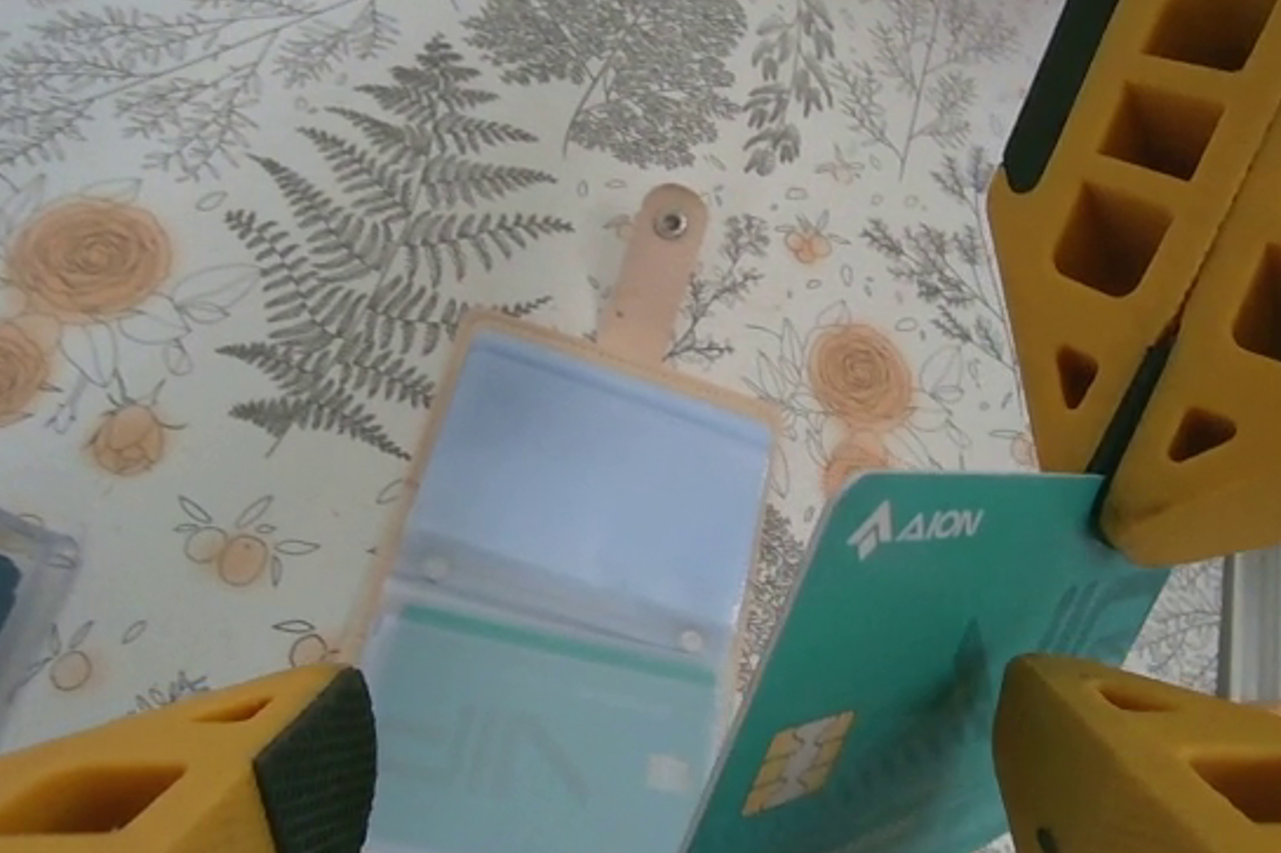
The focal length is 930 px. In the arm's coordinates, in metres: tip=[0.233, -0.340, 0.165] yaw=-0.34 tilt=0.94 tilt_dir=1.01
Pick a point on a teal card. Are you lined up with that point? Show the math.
Teal card: at (852, 786)
Spot straight below the gripper: (681, 706)
Error right in the picture ≈ 0.016 m
Error up in the picture ≈ -0.007 m
Picture right, in the arm's axes = (cos(yaw), sin(yaw)) = (cos(-0.34), sin(-0.34)) = (0.943, -0.333)
Picture up, in the arm's axes = (-sin(yaw), cos(yaw)) = (0.333, 0.943)
Move = error right × picture right + error up × picture up = 0.016 × (0.943, -0.333) + (-0.007) × (0.333, 0.943) = (0.013, -0.012) m
Goal = tip + move = (0.233, -0.340) + (0.013, -0.012) = (0.246, -0.352) m
Length of the move = √(0.013² + (-0.012)²) = 0.018 m
Lined up (within 0.02 m)? 0.018 < 0.02, so yes
